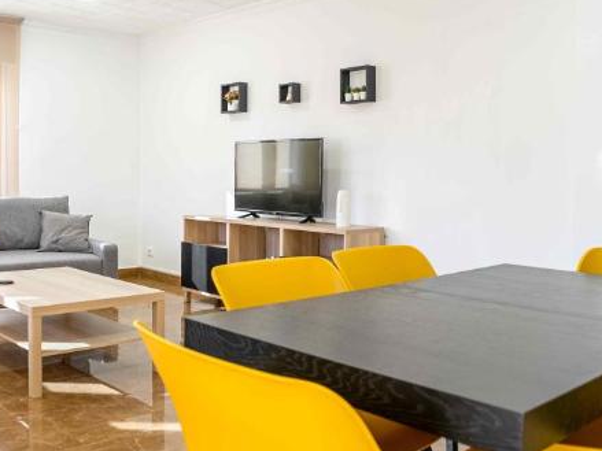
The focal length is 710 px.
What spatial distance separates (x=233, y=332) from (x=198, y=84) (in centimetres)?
524

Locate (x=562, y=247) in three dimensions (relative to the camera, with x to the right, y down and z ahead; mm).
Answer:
(1477, 114, 4281)

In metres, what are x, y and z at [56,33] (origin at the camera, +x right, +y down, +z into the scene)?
(-2.32, -1.82, 6.39)

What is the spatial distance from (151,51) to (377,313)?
5.79 meters

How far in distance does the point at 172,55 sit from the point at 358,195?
8.69ft

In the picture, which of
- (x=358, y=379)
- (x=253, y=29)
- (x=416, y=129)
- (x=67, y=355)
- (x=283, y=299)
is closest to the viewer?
(x=358, y=379)

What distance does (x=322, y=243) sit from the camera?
17.1 feet

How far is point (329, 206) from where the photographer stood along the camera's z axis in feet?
17.8

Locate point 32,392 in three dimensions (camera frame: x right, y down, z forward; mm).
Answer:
(-1288, 797, 3313)

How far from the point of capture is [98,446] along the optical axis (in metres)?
2.83

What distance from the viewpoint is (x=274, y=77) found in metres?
5.77

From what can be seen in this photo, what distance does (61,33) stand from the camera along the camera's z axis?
6420mm

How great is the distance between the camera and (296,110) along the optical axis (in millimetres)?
5654

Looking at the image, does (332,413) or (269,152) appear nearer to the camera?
(332,413)

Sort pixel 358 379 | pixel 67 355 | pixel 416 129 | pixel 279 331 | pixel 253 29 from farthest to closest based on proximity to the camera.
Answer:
pixel 253 29 → pixel 416 129 → pixel 67 355 → pixel 279 331 → pixel 358 379

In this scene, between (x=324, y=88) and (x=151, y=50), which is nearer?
(x=324, y=88)

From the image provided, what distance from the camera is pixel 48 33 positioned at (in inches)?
249

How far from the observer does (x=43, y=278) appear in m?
4.17

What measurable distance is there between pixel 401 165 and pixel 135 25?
313cm

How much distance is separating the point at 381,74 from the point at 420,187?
2.81 ft

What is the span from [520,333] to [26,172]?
5650mm

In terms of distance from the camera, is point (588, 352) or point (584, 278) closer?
point (588, 352)

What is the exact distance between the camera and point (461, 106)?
15.3ft
